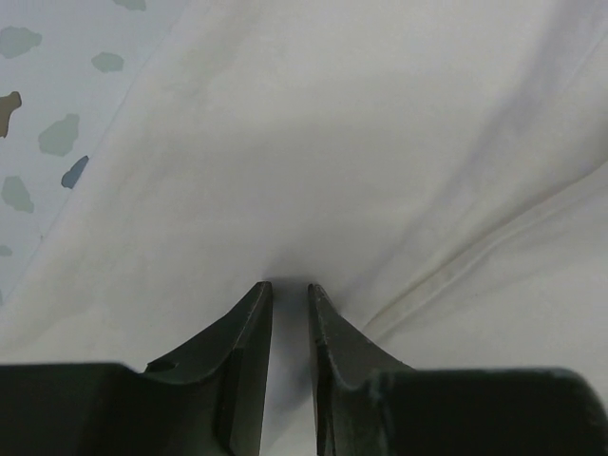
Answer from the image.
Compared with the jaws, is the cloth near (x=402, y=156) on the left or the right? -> right
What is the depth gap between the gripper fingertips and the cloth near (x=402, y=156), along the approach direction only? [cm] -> 3.1 centimetres
